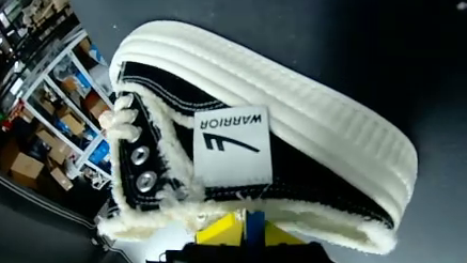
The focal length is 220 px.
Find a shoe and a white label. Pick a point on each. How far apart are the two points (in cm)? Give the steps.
Shoe: at (345, 166), depth ≈ 8.5 cm
White label: at (231, 141), depth ≈ 9.7 cm
Offset in the image plane ≈ 4.8 cm
Depth offset = 9.7 − 8.5 = 1.2 cm
Straight-line distance = √(offset in the image plane² + depth offset²) = √(4.8² + 1.2²) = 4.9 cm
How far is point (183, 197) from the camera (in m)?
0.09
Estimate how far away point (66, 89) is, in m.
1.96
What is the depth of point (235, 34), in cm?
11.3
